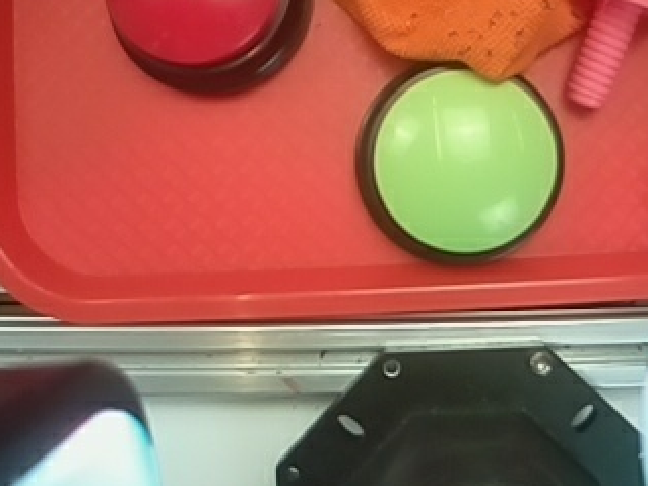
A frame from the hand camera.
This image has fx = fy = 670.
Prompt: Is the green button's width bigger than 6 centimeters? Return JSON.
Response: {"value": true}

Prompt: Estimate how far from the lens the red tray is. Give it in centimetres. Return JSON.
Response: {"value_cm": 28.1}

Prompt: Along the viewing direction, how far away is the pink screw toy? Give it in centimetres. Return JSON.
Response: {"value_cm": 26.4}

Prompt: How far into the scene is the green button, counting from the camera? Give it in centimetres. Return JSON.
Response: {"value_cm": 25.5}

